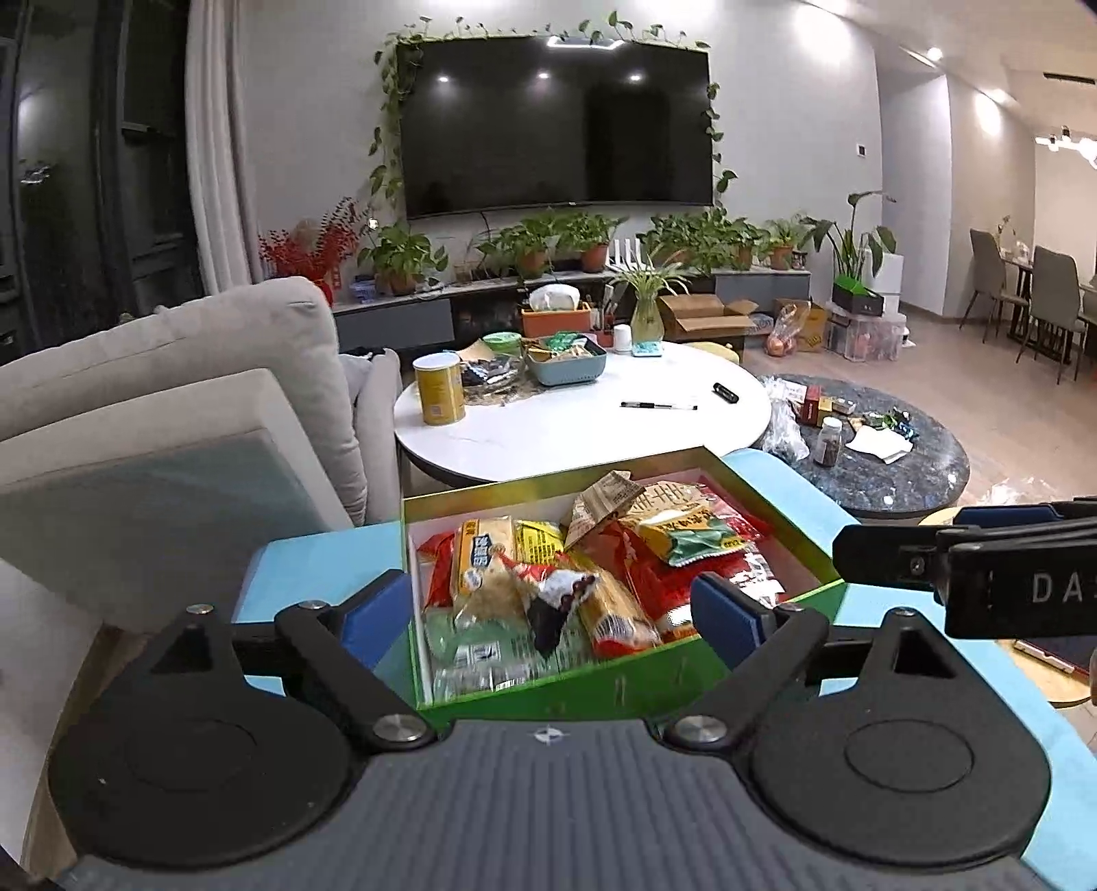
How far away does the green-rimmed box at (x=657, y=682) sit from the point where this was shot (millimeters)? 271 mm.
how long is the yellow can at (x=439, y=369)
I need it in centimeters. 13.3 cm.
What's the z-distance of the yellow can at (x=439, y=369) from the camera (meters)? 0.895 m.
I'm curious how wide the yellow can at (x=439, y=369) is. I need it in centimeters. 7.8 cm.
